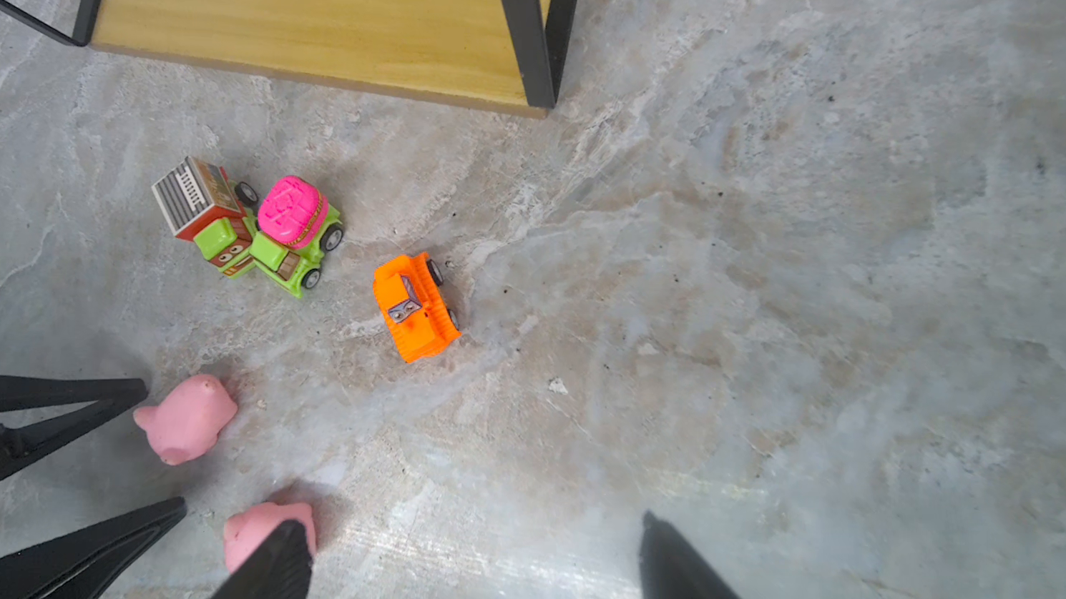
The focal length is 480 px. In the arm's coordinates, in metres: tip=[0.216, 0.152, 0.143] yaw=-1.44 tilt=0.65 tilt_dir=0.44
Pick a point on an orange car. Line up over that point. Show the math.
Orange car: pixel (407, 280)
Spot straight below the gripper: (534, 433)
Gap right in the image ≈ -0.051 m
Gap up in the image ≈ 0.064 m
Image right, in the arm's axes = (cos(yaw), sin(yaw)) = (cos(-1.44), sin(-1.44)) = (0.130, -0.991)
Image up, in the arm's axes = (-sin(yaw), cos(yaw)) = (0.991, 0.130)
Move = gap right × image right + gap up × image up = -0.051 × (0.130, -0.991) + 0.064 × (0.991, 0.130) = (0.057, 0.059) m
Goal = tip + move = (0.216, 0.152) + (0.057, 0.059) = (0.273, 0.211) m
Length of the move = √(0.057² + 0.059²) = 0.082 m
Lined up before the move (within 0.02 m)? 0.082 ≥ 0.02, so no
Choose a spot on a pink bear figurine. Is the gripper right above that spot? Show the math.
Pink bear figurine: pixel (183, 426)
Spot straight below the gripper: (534, 433)
Gap right in the image ≈ -0.166 m
Gap up in the image ≈ 0.002 m
Image right, in the arm's axes = (cos(yaw), sin(yaw)) = (cos(-1.44), sin(-1.44)) = (0.130, -0.991)
Image up, in the arm's axes = (-sin(yaw), cos(yaw)) = (0.991, 0.130)
Move = gap right × image right + gap up × image up = -0.166 × (0.130, -0.991) + 0.002 × (0.991, 0.130) = (-0.020, 0.165) m
Goal = tip + move = (0.216, 0.152) + (-0.020, 0.165) = (0.196, 0.317) m
Length of the move = √((-0.020)² + 0.165²) = 0.166 m
Lined up (within 0.02 m)? 0.166 ≥ 0.02, so no
